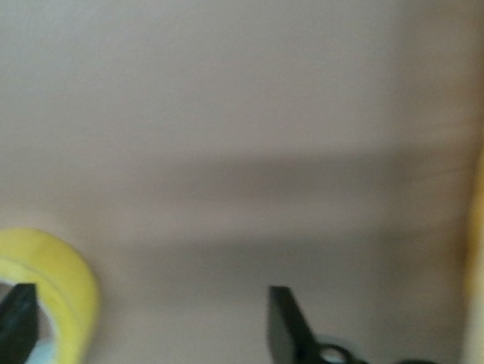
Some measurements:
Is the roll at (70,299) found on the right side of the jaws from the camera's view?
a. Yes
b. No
b. No
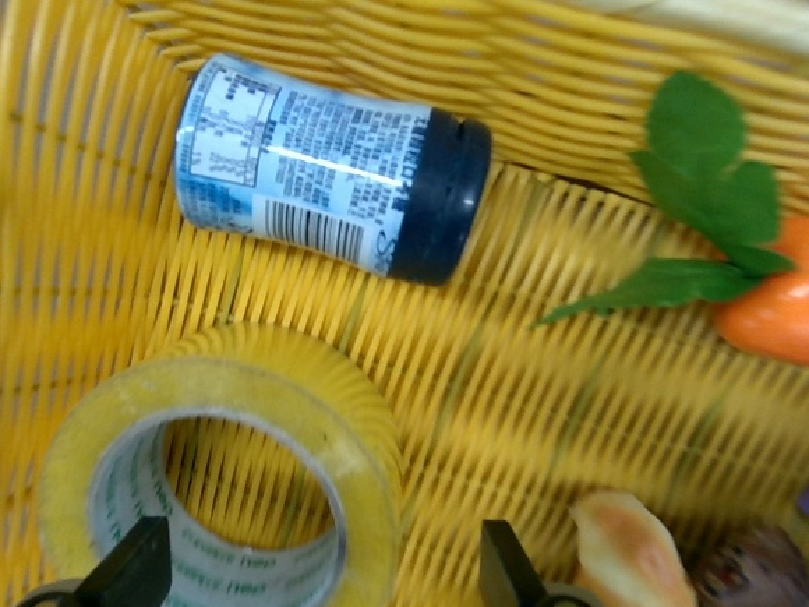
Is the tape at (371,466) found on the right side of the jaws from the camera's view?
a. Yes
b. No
a. Yes
